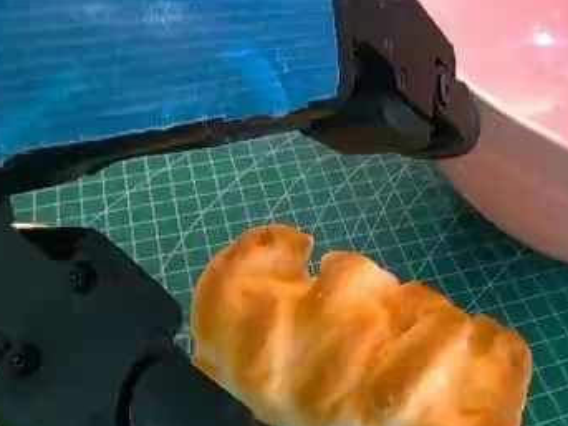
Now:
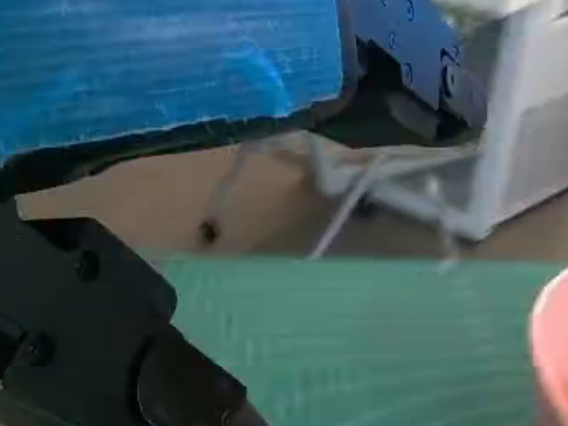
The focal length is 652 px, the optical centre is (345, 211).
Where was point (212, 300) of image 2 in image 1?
hidden
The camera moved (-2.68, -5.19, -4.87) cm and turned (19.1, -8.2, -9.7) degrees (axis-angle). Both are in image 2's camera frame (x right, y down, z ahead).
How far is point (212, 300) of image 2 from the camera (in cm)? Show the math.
Match in image 1: hidden, so can't triangulate
Estimated depth ≈ 44.0 cm
